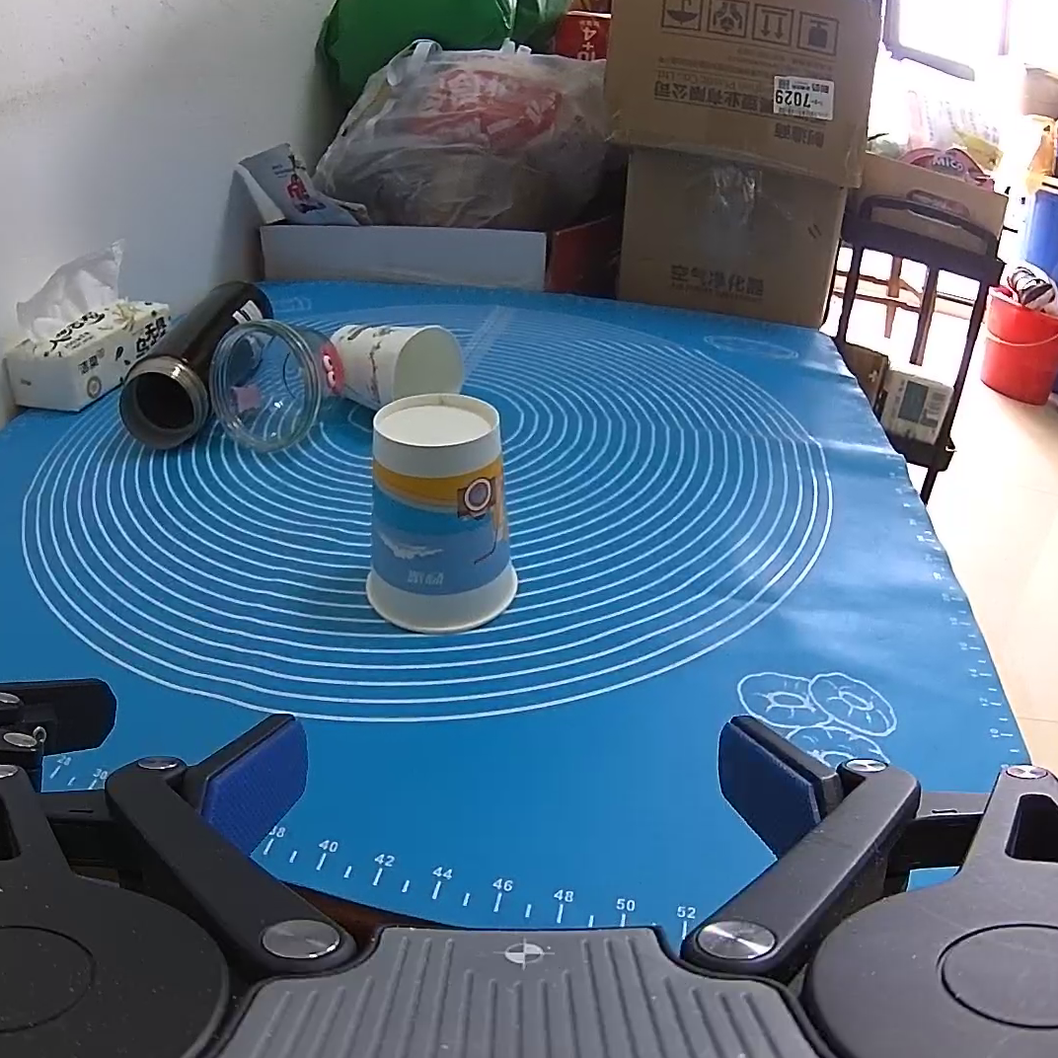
Prompt: Compute the real length of the paper cup near (441, 571). No need to be exact.
Response: 10cm

Prompt: Which one is closer up, the tissue pack or the paper cup near (441, 571)?
Response: the paper cup

Prompt: will need to grip the paper cup near (441, 571), how wide is it
No need to be exact.
Response: 6cm

